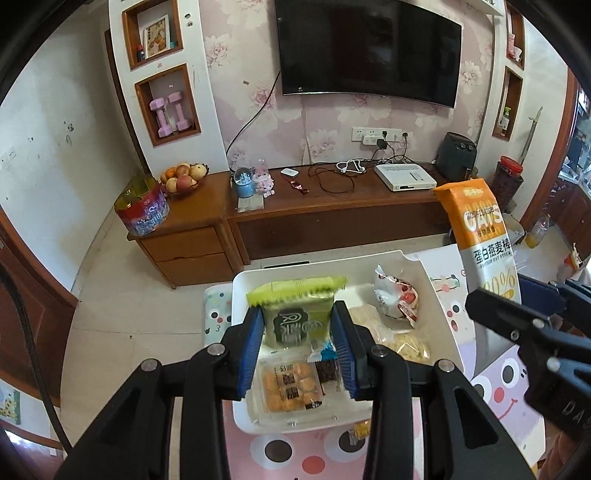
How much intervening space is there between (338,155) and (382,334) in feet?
4.034

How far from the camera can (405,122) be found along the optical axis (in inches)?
44.32

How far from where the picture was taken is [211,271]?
1139 millimetres

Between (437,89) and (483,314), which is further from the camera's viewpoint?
(437,89)

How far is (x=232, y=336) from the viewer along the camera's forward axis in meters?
0.093

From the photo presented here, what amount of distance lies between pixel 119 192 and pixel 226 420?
2.596 m

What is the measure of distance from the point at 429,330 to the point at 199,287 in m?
1.193

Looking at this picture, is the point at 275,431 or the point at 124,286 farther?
the point at 124,286

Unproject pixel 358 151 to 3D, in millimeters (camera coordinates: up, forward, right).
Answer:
(609, 1276, 396)

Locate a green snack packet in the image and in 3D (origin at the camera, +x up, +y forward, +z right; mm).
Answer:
(298, 314), at (-32, 111, 2)

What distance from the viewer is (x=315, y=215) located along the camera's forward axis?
110.8 cm

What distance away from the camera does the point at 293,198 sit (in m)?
1.104

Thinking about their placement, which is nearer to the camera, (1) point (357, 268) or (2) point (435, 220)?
(1) point (357, 268)

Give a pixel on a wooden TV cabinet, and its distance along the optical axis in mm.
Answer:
(332,218), 1137 mm

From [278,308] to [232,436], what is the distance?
313mm

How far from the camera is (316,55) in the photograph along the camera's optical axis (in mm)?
771

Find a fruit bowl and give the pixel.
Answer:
(183, 179)

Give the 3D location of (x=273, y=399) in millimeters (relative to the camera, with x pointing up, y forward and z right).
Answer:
(-208, 266, -28)

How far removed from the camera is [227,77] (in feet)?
2.781

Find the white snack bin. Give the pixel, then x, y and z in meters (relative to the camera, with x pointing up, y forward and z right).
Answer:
(431,314), at (-0.104, 0.310, 0.223)

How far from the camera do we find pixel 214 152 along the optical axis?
106.5 cm
